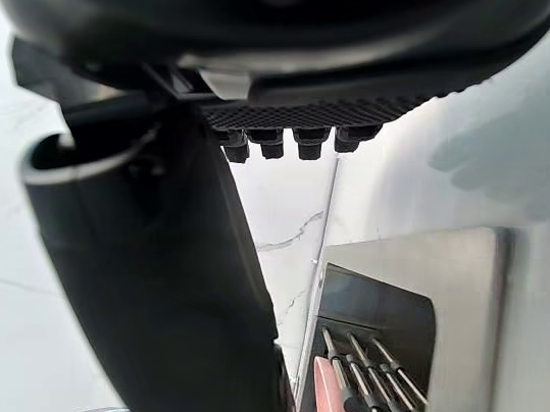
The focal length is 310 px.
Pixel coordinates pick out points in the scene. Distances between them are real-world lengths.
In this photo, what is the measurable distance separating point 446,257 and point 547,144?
0.032 m

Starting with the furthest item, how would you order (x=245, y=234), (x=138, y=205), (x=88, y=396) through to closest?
(x=88, y=396), (x=245, y=234), (x=138, y=205)

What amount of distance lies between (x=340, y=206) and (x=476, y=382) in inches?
15.68

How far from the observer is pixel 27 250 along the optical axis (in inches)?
21.22

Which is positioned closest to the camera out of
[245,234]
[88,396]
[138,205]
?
[138,205]

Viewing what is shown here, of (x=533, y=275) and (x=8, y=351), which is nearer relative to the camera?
(x=533, y=275)

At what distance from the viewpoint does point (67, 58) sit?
51 millimetres

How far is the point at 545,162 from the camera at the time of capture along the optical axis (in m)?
0.058

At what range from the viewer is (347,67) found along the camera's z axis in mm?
54

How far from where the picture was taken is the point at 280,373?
0.077m

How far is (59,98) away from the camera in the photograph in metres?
0.051

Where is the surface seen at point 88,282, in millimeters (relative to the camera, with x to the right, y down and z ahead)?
(-30, 12, 50)

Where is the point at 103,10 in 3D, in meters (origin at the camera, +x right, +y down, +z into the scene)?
(-0.024, -0.027, 0.045)

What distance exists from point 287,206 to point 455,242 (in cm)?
47.0

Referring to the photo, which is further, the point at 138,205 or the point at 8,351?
the point at 8,351

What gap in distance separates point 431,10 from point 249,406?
8.1cm

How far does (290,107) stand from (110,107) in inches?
1.31

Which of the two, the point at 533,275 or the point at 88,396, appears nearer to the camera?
the point at 533,275

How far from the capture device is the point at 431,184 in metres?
0.110

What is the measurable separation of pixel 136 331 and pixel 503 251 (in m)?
0.071

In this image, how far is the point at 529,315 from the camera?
0.174 ft

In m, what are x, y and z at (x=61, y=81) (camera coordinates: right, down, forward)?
(-0.034, -0.020, 0.051)

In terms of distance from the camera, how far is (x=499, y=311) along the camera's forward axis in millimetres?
60
